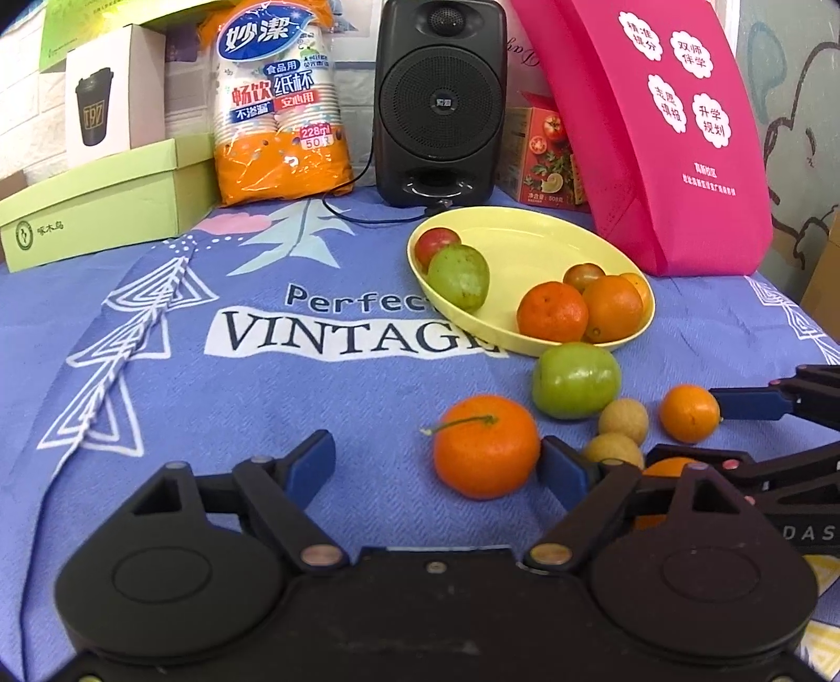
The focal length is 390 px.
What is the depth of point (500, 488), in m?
0.132
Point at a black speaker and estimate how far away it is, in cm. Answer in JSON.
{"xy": [441, 57], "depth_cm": 29.0}
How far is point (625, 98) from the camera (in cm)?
27.0
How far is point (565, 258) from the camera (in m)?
0.318
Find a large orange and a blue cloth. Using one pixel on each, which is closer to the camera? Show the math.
Large orange: at (488, 436), depth ~ 13.3 cm
Blue cloth: at (272, 325), depth ~ 20.8 cm
Comparison: 13.3 < 20.8
Closer to the camera: large orange
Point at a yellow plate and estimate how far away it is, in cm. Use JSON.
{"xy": [529, 249], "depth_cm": 31.8}
